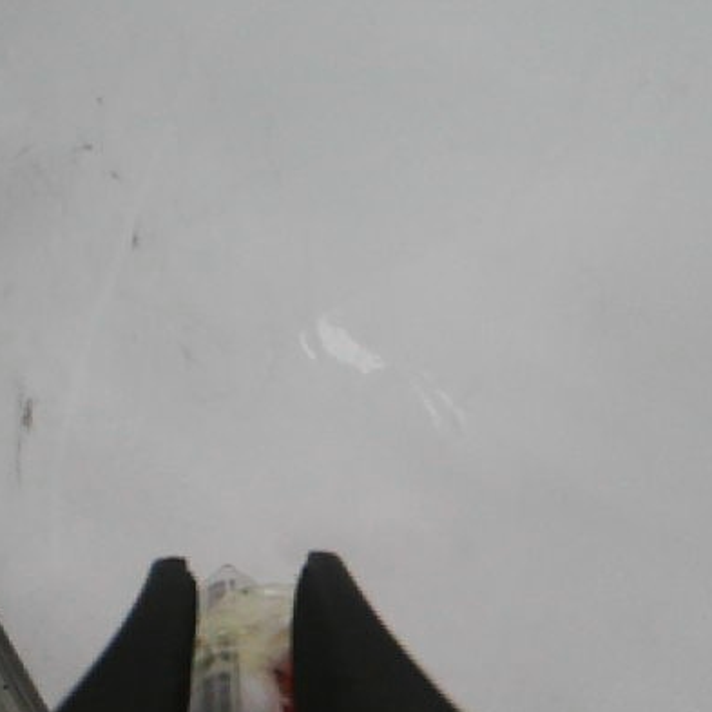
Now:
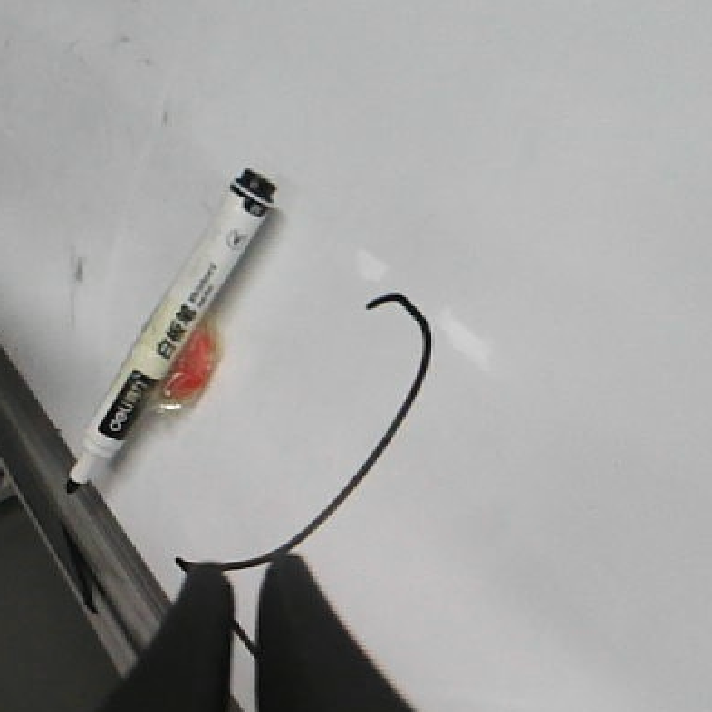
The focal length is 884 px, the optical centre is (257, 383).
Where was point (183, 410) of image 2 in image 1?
hidden
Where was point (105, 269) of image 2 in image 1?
[59, 415]
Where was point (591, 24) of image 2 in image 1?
[674, 170]
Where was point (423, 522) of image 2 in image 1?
out of view
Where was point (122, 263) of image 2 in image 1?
[79, 410]
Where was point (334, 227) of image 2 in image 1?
[343, 391]
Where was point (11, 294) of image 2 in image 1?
out of view
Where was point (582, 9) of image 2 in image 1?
[661, 151]
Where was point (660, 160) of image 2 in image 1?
out of view
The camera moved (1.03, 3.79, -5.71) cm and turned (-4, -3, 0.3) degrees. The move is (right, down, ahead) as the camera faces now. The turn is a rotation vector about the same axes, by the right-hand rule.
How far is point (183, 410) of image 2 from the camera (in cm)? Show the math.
In image 1: hidden, so can't triangulate
Depth ≈ 33.2 cm
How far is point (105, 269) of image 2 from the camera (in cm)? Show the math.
In image 1: (59, 415)
Lens distortion: small
With the camera's turn undone = (59, 415) rotated by (4, 3, -0.3) degrees = (107, 354)
Disparity in y = 354 − 269 = 85 px
Pixels from centre = 354 − 383 = -29 px
Depth = (focal length × move down − pixels from centre × move ahead) / disparity = (884 × 3.79 − (-29) × (-5.71)) / 85 = (3350.36 − 165.59) / 85 = 3184.77 / 85 = 37.5 cm
